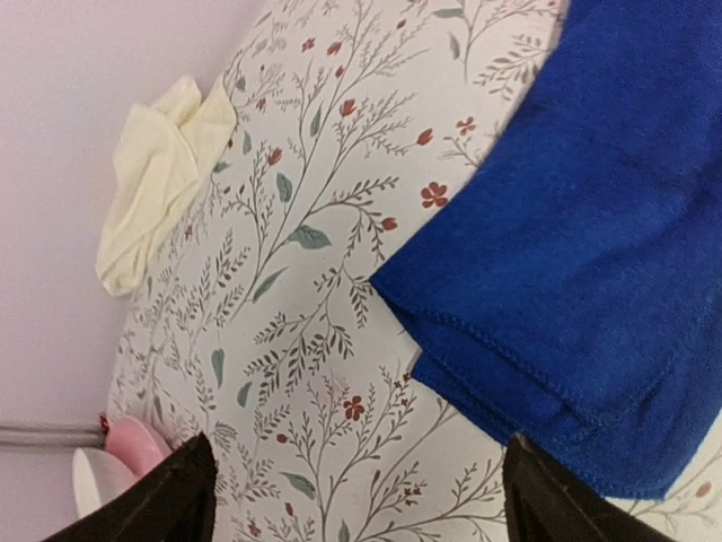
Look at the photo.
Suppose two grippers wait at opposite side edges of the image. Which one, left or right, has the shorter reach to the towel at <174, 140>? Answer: left
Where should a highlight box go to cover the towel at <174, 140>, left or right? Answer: left
